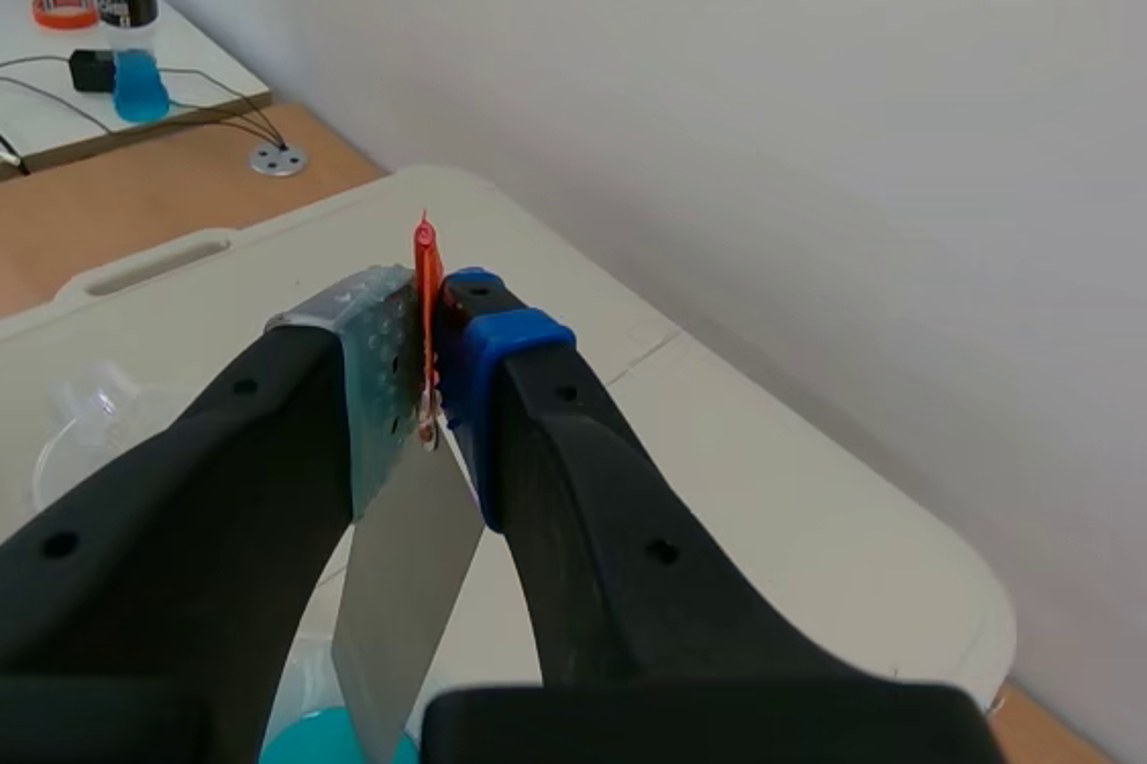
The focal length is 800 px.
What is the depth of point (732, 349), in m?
0.749
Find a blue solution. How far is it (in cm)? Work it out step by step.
Position in the image: (139, 90)
Endpoints: (141, 51), (141, 121)
Apparent size = 121 − 51 = 70 px
Physical size ≈ 8.9 cm
Distance from the camera = focal length × physical size ÷ apparent size = 800 × 8.9 ÷ 70 = 101.7 cm
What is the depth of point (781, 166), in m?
0.638
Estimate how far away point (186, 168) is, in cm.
100.1
